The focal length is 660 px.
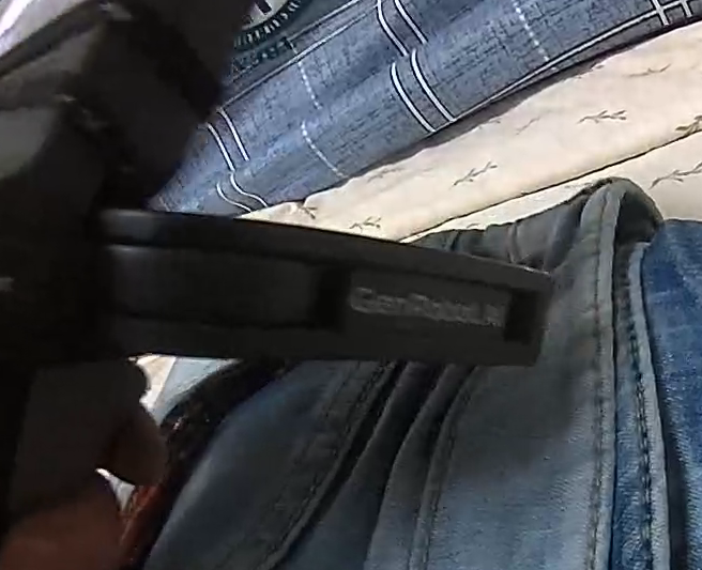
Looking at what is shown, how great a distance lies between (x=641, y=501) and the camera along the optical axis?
4.30 inches

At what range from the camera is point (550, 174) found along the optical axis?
0.980 feet

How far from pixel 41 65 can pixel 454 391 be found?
0.116 m

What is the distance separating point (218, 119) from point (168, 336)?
0.433m

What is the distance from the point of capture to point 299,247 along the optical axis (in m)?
0.095

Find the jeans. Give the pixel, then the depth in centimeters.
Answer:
[508, 474], 13.0 centimeters

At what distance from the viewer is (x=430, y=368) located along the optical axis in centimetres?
16.4

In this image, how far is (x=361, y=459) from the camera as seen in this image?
15.1cm

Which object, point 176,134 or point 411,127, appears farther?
point 411,127

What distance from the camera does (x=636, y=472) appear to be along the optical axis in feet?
0.374

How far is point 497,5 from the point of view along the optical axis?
1.229ft

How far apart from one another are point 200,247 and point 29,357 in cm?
2.7

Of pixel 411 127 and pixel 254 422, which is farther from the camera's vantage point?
pixel 411 127

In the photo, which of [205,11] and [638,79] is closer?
[205,11]

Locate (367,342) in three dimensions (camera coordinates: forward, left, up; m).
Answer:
(0.106, -0.003, -0.009)

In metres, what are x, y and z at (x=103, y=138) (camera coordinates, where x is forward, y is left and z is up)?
(0.083, 0.033, 0.021)

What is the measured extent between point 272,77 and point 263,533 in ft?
1.276

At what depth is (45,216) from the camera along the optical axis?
77 millimetres
